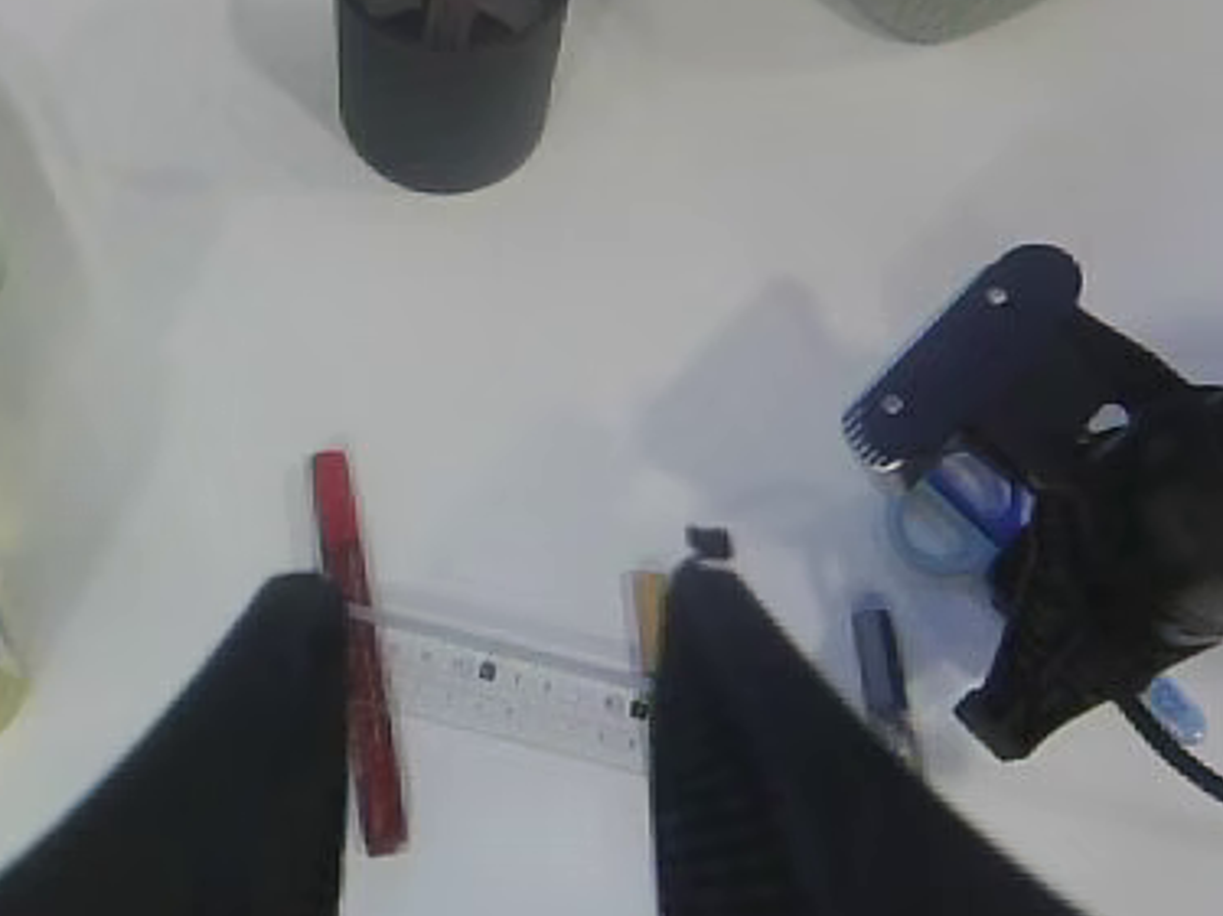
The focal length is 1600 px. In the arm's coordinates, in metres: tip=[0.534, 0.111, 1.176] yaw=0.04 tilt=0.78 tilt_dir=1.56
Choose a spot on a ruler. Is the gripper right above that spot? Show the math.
Ruler: pixel (490, 686)
Spot straight below the gripper: (407, 900)
Offset right in the image ≈ 0.026 m
Offset up in the image ≈ 0.065 m
Image right, in the arm's axes = (cos(yaw), sin(yaw)) = (cos(0.04), sin(0.04)) = (0.999, 0.040)
Image up, in the arm's axes = (-sin(yaw), cos(yaw)) = (-0.040, 0.999)
Move = offset right × image right + offset up × image up = 0.026 × (0.999, 0.040) + 0.065 × (-0.040, 0.999) = (0.023, 0.066) m
Target = tip + move = (0.534, 0.111) + (0.023, 0.066) = (0.557, 0.177) m
Distance to move = √(0.023² + 0.066²) = 0.070 m
Lined up (within 0.02 m)? 0.070 ≥ 0.02, so no
